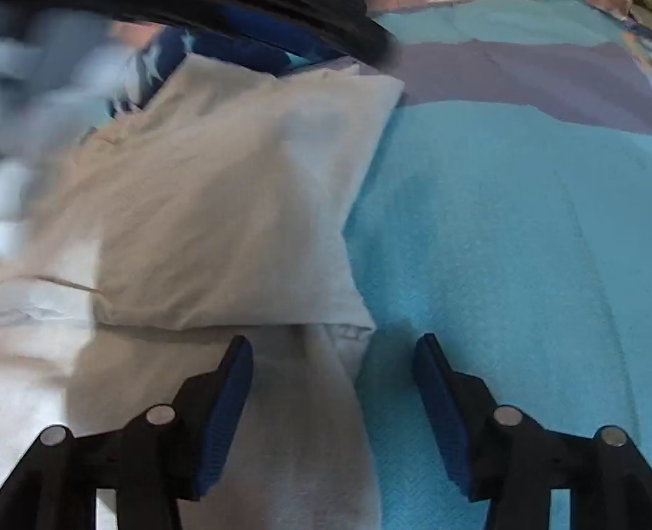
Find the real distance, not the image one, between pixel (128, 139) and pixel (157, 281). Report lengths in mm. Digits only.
186
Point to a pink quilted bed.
pink quilted bed not found
